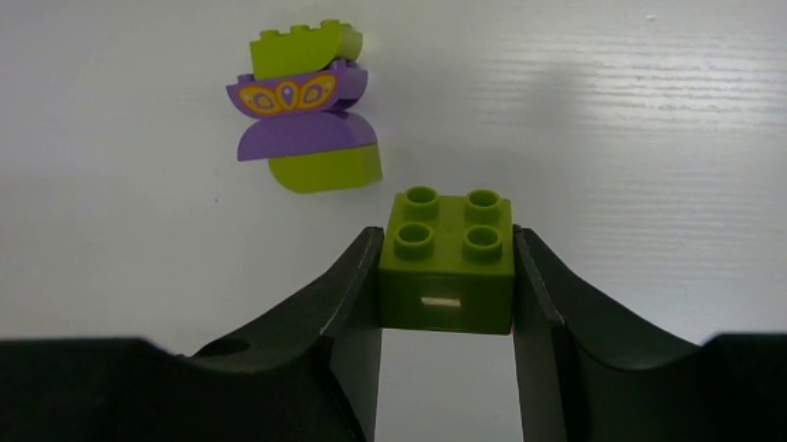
the on-screen vertical direction for getting the curved purple brick at (295, 135) to the yellow-green brick at (445, 264) is down
The curved purple brick at (295, 135) is placed, relative to the yellow-green brick at (445, 264), to the left in this shot.
the depth move for the yellow-green brick at (445, 264) to reach the curved purple brick at (295, 135), relative to the camera, is farther
